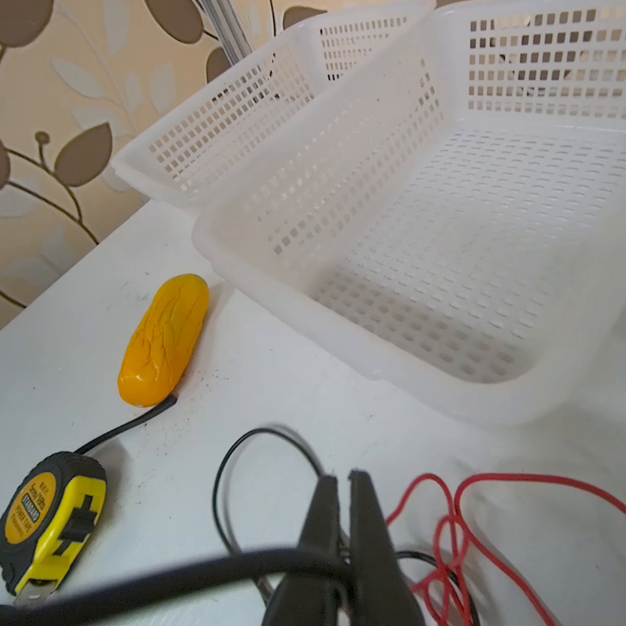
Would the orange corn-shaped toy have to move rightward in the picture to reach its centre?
Yes

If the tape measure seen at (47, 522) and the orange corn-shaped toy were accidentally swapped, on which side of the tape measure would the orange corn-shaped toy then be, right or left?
Left

